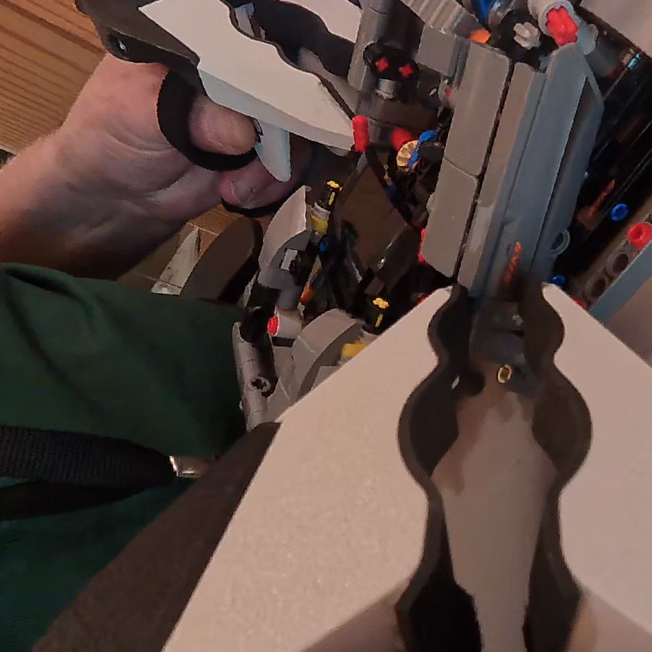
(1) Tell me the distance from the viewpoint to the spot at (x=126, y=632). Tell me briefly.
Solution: The spot at (x=126, y=632) sits 7 cm from the camera.
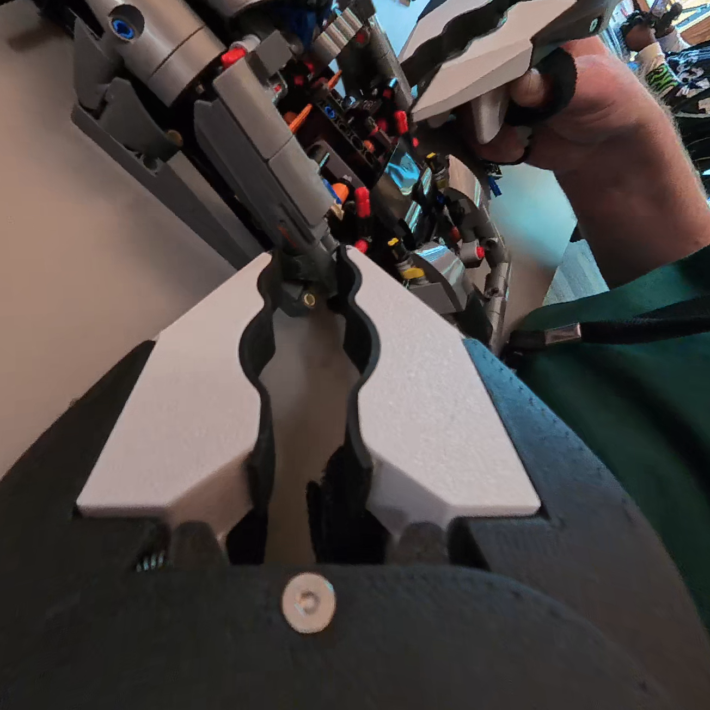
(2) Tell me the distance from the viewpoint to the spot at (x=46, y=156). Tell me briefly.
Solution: The spot at (x=46, y=156) sits 12 cm from the camera.
